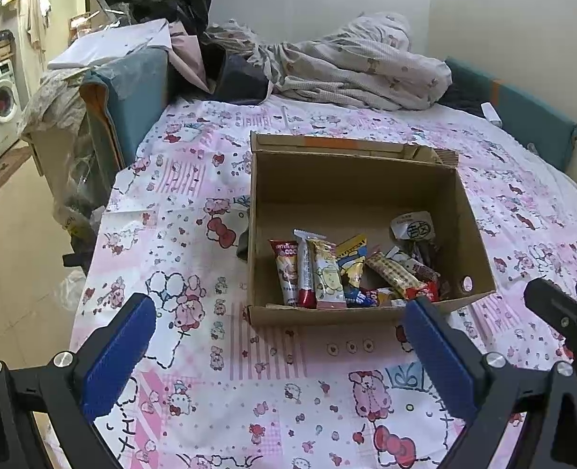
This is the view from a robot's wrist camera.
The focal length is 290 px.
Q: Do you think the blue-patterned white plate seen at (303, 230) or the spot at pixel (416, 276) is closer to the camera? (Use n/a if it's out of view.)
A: n/a
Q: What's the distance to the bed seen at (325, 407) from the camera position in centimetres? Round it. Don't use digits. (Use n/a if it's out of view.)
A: twenty-six centimetres
